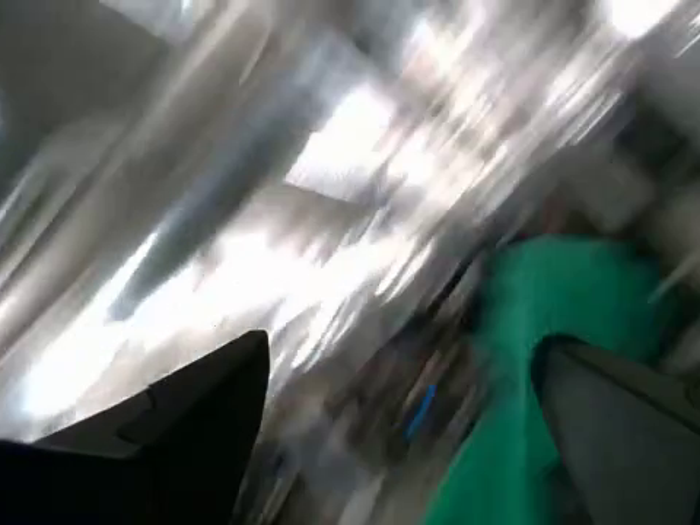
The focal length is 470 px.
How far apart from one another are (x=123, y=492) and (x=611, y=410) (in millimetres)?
72

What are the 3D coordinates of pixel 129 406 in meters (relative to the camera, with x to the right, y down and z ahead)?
(-0.031, 0.021, 0.067)

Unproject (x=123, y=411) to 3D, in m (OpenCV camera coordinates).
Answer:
(-0.031, 0.021, 0.065)

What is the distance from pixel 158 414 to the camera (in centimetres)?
6.4

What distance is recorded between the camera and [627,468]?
7.3 centimetres

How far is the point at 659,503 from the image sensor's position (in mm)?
67

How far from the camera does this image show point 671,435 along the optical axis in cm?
6.4

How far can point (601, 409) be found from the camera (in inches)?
3.12

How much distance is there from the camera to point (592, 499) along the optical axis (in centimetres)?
8.2

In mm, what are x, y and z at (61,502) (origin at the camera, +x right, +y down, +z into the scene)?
(-25, 21, 41)

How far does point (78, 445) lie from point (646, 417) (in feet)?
0.253

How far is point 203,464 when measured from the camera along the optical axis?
7.0cm

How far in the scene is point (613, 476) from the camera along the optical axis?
7.7 centimetres

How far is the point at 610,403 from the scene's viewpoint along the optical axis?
7.7cm
